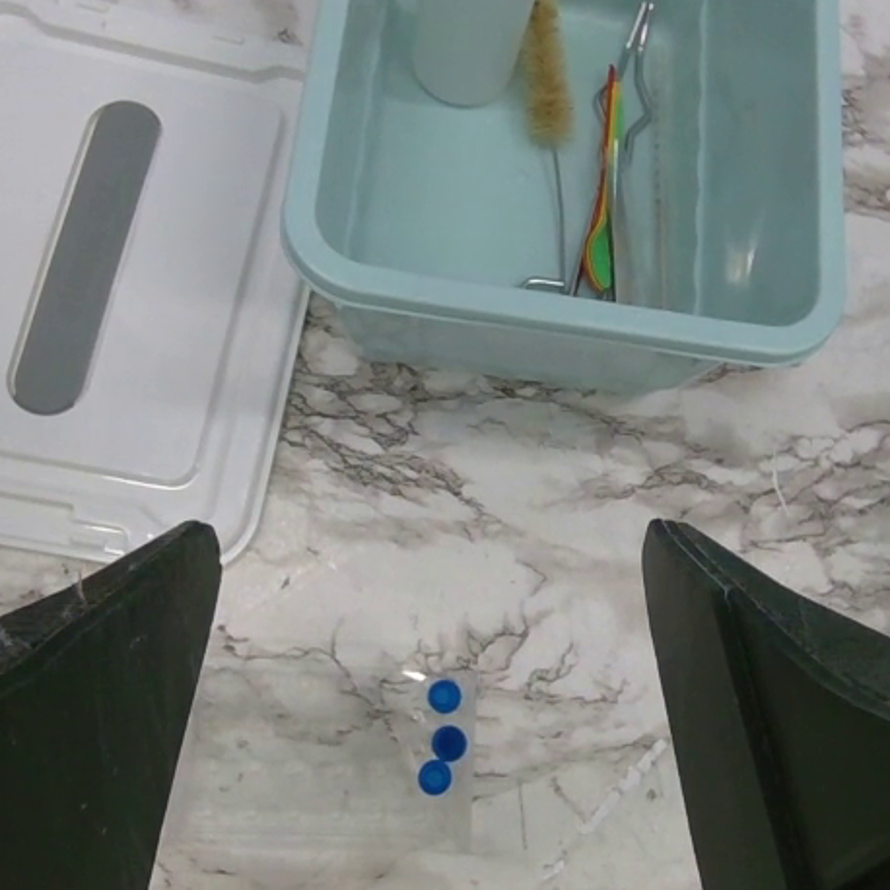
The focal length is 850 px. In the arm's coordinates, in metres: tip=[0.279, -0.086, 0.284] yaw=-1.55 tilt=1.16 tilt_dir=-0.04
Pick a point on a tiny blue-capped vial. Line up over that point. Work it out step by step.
Tiny blue-capped vial: at (442, 690)
Spot straight below the gripper: (370, 628)
Offset right in the image ≈ 0.025 m
Offset up in the image ≈ -0.028 m
Image right, in the arm's axes = (cos(yaw), sin(yaw)) = (cos(-1.55), sin(-1.55)) = (0.021, -1.000)
Image up, in the arm's axes = (-sin(yaw), cos(yaw)) = (1.000, 0.021)
Move = offset right · image right + offset up · image up = 0.025 · (0.021, -1.000) + (-0.028) · (1.000, 0.021) = (-0.027, -0.026) m
Goal = tip + move = (0.279, -0.086) + (-0.027, -0.026) = (0.252, -0.112) m
Distance to move = √((-0.027)² + (-0.026)²) = 0.037 m
Lined up before the move (within 0.02 m)? 0.037 ≥ 0.02, so no
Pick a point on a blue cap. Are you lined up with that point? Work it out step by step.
Blue cap: at (436, 772)
Spot straight below the gripper: (370, 628)
Offset right in the image ≈ 0.024 m
Offset up in the image ≈ -0.058 m
Image right, in the arm's axes = (cos(yaw), sin(yaw)) = (cos(-1.55), sin(-1.55)) = (0.021, -1.000)
Image up, in the arm's axes = (-sin(yaw), cos(yaw)) = (1.000, 0.021)
Move = offset right · image right + offset up · image up = 0.024 · (0.021, -1.000) + (-0.058) · (1.000, 0.021) = (-0.057, -0.025) m
Goal = tip + move = (0.279, -0.086) + (-0.057, -0.025) = (0.222, -0.111) m
Distance to move = √((-0.057)² + (-0.025)²) = 0.062 m
Lined up (within 0.02 m)? 0.062 ≥ 0.02, so no
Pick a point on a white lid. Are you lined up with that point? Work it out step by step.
White lid: at (35, 409)
Spot straight below the gripper: (370, 628)
Offset right in the image ≈ -0.159 m
Offset up in the image ≈ 0.097 m
Image right, in the arm's axes = (cos(yaw), sin(yaw)) = (cos(-1.55), sin(-1.55)) = (0.021, -1.000)
Image up, in the arm's axes = (-sin(yaw), cos(yaw)) = (1.000, 0.021)
Move = offset right · image right + offset up · image up = -0.159 · (0.021, -1.000) + 0.097 · (1.000, 0.021) = (0.094, 0.161) m
Goal = tip + move = (0.279, -0.086) + (0.094, 0.161) = (0.373, 0.075) m
Distance to move = √(0.094² + 0.161²) = 0.186 m
Lined up (within 0.02 m)? 0.186 ≥ 0.02, so no
